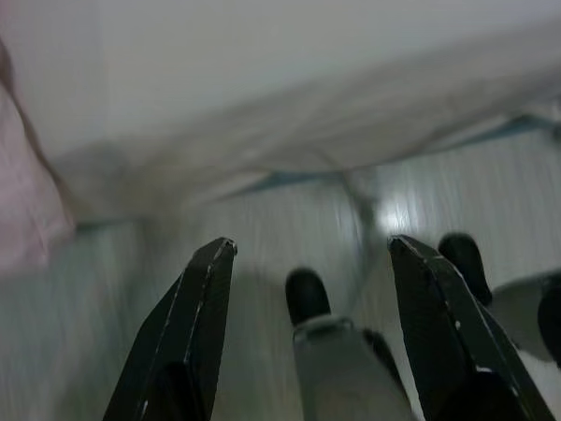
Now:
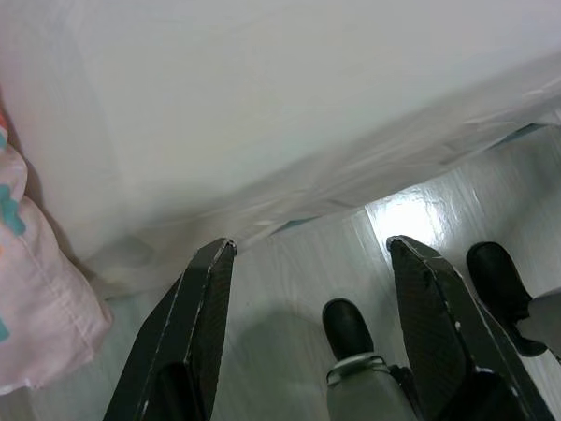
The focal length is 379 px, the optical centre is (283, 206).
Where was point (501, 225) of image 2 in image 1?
[474, 216]
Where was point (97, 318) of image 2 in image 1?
[58, 217]
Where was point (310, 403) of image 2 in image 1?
[263, 366]
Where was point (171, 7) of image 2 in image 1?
out of view
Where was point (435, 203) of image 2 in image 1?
[415, 187]
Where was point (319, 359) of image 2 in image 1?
[277, 323]
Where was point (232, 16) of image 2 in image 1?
out of view
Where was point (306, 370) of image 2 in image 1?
[263, 334]
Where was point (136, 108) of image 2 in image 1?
[131, 2]
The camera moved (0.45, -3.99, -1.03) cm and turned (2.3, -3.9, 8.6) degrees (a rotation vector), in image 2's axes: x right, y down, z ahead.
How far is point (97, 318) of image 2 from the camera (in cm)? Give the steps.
Same point in image 1: (58, 217)
Lens distortion: small
Corrected for the turn = (58, 217) rotated by (-2.3, 3.9, -8.6) degrees = (96, 262)
Disparity in y = 262 - 318 = -56 px
Pixels from centre = 262 - 206 = 56 px
Depth = (focal length * move down - pixels from centre * move ahead) / disparity = (379 * (-3.99) - 56 * (-1.03)) / (-56) = (-1512.21 - (-57.68)) / (-56) = -1454.53 / (-56) = 26.0 cm
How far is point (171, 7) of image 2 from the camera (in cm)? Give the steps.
Same point in image 1: out of view, so can't triangulate
Estimated depth: about 26.0 cm
